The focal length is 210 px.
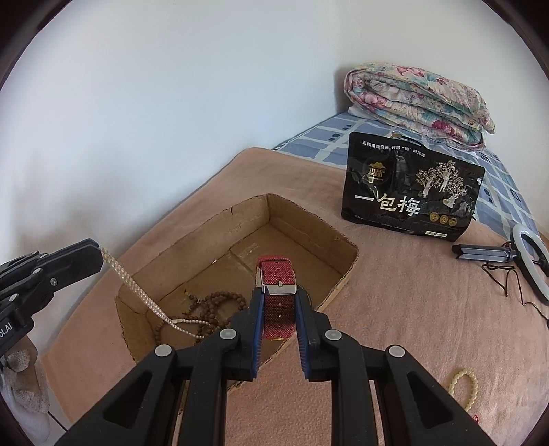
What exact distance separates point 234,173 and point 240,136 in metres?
0.11

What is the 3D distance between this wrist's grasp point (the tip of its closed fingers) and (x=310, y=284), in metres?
0.14

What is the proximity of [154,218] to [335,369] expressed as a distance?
427 mm

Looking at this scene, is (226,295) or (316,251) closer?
(226,295)

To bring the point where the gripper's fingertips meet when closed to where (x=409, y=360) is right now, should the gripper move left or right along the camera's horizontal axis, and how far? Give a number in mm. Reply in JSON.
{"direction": "right", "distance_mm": 49}

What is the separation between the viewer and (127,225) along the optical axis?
333mm

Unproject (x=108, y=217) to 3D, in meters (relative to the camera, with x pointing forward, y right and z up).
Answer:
(0.293, -0.302, 0.038)

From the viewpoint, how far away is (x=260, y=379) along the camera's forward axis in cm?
18.9

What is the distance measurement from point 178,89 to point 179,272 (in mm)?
336

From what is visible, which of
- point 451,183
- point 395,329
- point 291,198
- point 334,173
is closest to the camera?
point 395,329

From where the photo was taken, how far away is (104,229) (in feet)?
0.96

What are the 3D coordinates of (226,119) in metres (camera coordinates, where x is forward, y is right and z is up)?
(0.430, -0.115, 0.279)

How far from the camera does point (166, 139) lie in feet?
1.09

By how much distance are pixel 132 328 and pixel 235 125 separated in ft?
1.55

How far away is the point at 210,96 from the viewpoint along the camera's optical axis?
0.36m

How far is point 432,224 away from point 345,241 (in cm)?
18.2

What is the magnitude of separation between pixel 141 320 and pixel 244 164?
1.307 feet

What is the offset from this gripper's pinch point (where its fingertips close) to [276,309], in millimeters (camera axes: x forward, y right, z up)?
(-13, -1, -4)

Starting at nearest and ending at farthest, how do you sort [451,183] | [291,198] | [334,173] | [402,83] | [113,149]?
[451,183] < [113,149] < [291,198] < [334,173] < [402,83]

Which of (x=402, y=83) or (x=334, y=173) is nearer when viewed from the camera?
(x=334, y=173)

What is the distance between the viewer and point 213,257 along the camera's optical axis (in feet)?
0.96

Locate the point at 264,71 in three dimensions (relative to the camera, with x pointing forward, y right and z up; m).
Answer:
(0.439, -0.030, 0.450)

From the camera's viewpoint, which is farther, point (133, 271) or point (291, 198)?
point (291, 198)

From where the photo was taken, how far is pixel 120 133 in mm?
251

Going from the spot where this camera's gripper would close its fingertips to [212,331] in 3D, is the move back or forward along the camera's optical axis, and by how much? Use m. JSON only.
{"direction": "forward", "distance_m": 0.089}

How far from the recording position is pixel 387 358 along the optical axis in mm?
62

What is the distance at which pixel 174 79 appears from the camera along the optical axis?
276 millimetres
